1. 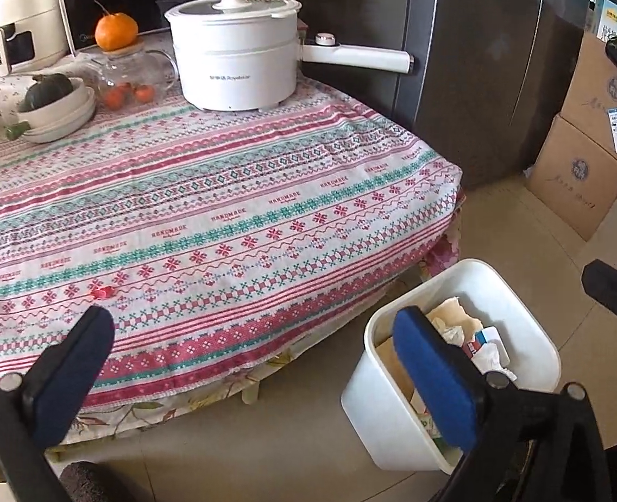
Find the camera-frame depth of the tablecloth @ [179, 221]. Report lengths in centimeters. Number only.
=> 36.1
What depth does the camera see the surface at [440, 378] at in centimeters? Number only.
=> 8.6
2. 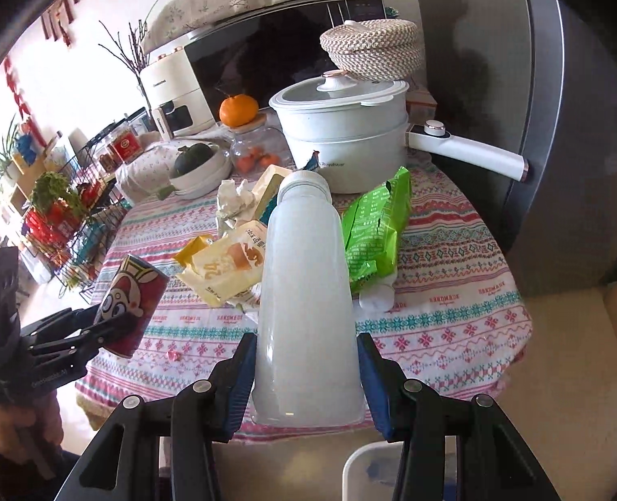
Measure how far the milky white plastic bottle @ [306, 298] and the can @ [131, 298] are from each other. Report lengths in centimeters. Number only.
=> 15.6
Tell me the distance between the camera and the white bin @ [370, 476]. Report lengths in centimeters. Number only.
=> 20.4
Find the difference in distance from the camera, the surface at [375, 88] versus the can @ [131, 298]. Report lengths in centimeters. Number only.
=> 16.5
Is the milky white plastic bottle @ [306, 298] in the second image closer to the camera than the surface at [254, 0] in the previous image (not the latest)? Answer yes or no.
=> Yes.
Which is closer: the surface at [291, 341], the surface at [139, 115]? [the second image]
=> surface at [291, 341]
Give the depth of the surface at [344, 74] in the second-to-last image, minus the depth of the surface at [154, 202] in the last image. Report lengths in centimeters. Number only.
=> 13.4
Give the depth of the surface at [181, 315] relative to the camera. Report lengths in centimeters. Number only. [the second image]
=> 34.2
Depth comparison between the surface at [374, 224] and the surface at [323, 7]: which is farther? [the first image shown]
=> surface at [323, 7]
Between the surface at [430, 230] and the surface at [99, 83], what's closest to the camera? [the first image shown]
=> surface at [430, 230]
